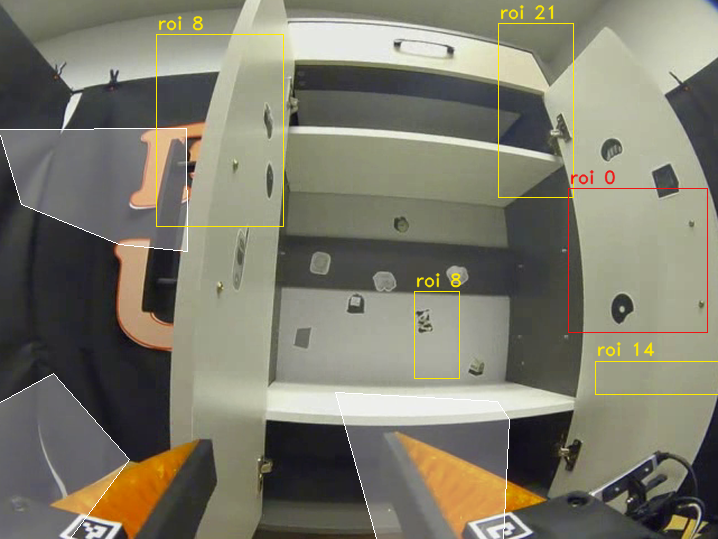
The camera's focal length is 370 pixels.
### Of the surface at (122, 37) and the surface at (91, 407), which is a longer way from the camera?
The surface at (122, 37).

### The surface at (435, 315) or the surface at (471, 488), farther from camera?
The surface at (435, 315) is farther.

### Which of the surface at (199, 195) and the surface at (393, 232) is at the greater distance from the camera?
The surface at (393, 232) is farther.

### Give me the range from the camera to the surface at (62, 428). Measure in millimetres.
Roughly 679 mm from the viewpoint.

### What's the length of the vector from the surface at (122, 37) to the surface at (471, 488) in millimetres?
I get 2072 mm.

